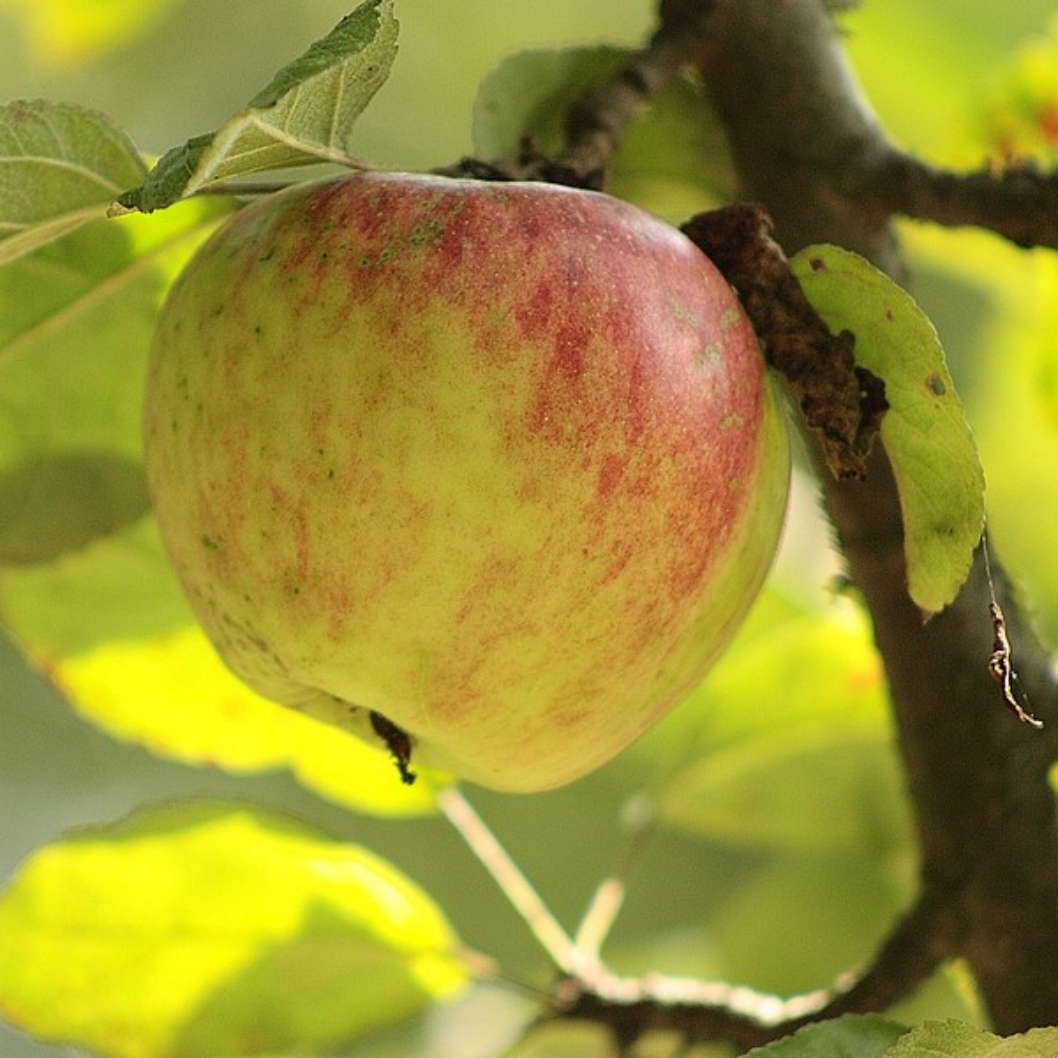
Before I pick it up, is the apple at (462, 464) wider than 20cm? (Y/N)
N
